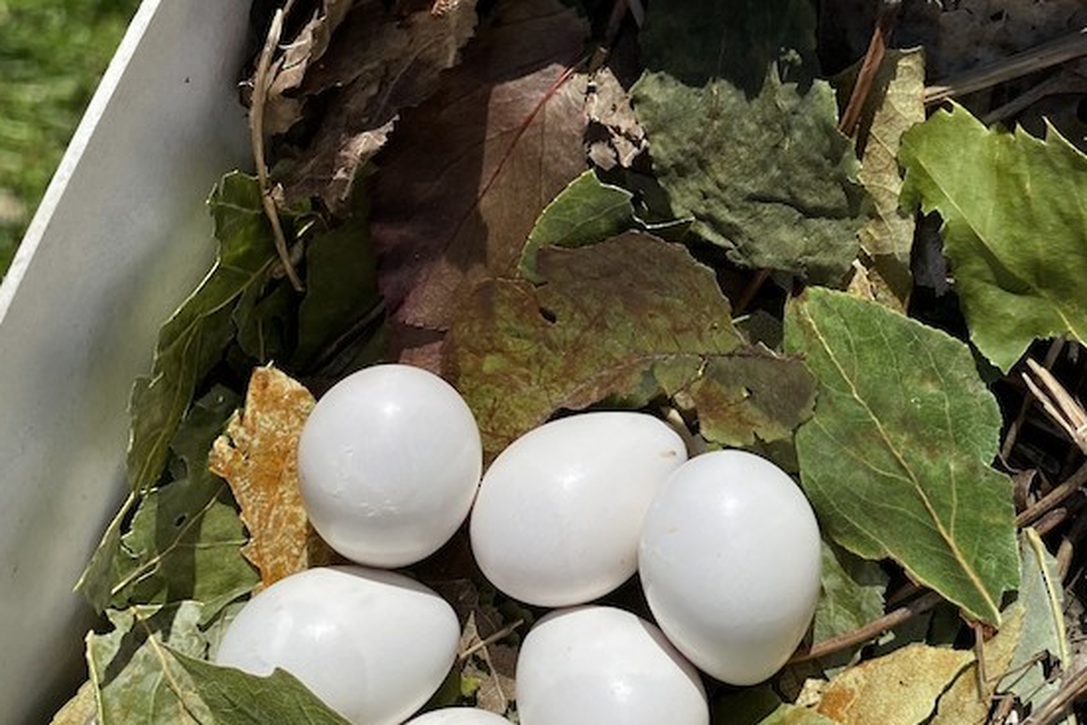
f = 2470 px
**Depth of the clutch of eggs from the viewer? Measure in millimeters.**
About 196 mm.

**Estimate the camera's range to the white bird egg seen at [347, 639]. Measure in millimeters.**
About 191 mm.

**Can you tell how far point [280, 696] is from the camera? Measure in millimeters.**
About 186 mm.

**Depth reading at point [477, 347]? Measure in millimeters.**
About 201 mm.

